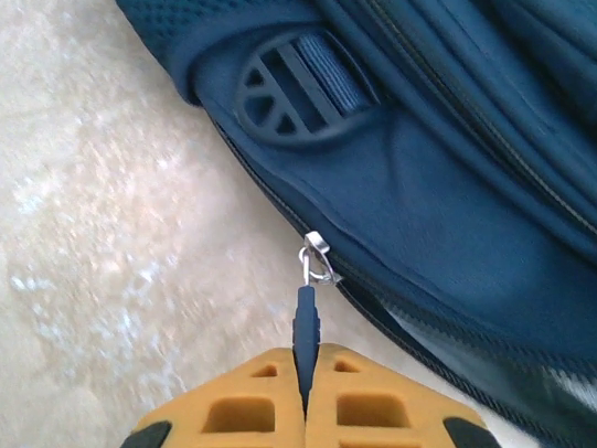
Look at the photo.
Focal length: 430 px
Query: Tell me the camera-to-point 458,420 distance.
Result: Somewhere near 63 millimeters.
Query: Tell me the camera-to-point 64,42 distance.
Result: Somewhere near 149 millimeters.
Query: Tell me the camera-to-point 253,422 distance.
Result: Somewhere near 74 millimeters.
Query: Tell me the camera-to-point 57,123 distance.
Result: Somewhere near 141 millimeters.
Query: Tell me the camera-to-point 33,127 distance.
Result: Somewhere near 141 millimeters.
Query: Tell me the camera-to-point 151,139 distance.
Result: Somewhere near 142 millimeters.
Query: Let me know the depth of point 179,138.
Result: It's about 143 millimeters away.
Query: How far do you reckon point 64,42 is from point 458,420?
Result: Straight line: 165 millimeters.
